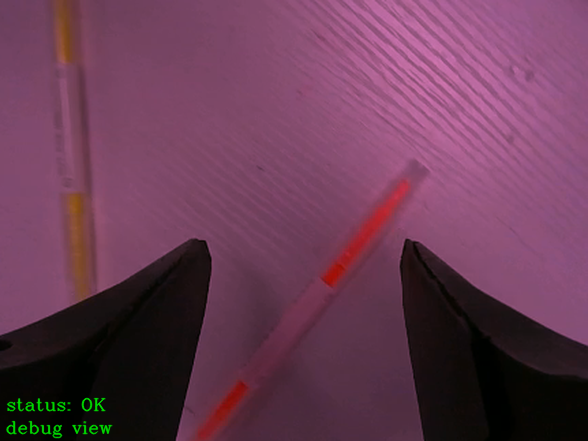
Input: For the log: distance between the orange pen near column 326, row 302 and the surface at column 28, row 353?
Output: 13.4 centimetres
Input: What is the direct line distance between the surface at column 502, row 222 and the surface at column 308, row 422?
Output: 10.4 centimetres
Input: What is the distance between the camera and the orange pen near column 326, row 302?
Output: 19.9 centimetres
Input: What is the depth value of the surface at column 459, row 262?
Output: 18.9 centimetres
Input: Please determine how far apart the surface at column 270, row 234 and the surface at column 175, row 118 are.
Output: 5.6 centimetres
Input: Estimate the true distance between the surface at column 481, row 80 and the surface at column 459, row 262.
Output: 6.5 centimetres
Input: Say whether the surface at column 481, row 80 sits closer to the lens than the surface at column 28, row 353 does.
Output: no
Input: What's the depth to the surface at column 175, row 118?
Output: 20.1 centimetres
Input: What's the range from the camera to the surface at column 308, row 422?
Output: 20.5 centimetres
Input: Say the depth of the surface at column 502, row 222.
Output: 18.5 centimetres
